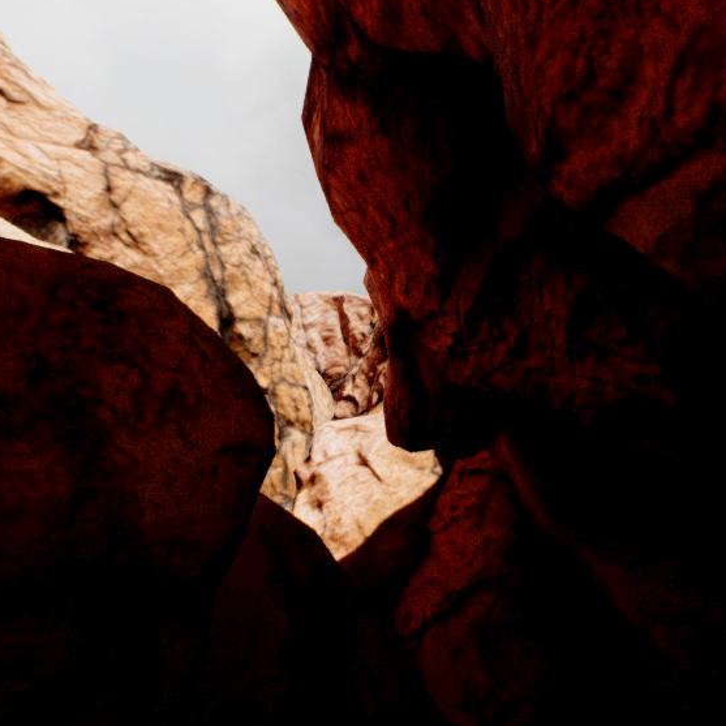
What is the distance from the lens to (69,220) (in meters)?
14.9

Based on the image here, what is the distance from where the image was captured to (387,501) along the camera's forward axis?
18.7 m

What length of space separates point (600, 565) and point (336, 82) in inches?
538

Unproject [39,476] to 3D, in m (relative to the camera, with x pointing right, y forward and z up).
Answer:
(-2.51, 3.29, -0.88)

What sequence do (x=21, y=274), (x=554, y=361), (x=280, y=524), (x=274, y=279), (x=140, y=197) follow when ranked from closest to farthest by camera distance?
(x=21, y=274) < (x=554, y=361) < (x=280, y=524) < (x=140, y=197) < (x=274, y=279)

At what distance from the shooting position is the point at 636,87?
6.08 ft

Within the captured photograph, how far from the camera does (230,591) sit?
17.9 ft

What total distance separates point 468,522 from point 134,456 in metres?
15.1

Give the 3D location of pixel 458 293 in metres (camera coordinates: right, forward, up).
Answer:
(1.62, 7.02, 1.17)

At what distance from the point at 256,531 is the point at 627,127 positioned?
7.09m

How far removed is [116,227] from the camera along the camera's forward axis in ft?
54.7

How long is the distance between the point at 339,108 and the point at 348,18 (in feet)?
3.37

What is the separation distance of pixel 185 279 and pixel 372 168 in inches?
633

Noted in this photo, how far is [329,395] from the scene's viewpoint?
36.5 meters

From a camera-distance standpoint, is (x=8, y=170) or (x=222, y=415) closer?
(x=222, y=415)

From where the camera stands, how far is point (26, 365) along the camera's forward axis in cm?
344

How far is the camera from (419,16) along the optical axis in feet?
10.6

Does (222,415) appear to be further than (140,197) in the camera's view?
No

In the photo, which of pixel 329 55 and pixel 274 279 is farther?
pixel 274 279

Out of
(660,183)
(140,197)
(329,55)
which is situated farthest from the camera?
(140,197)

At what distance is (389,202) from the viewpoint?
558cm

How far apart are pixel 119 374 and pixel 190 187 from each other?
20.6m

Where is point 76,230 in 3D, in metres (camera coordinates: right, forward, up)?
(-10.30, 15.07, 4.79)
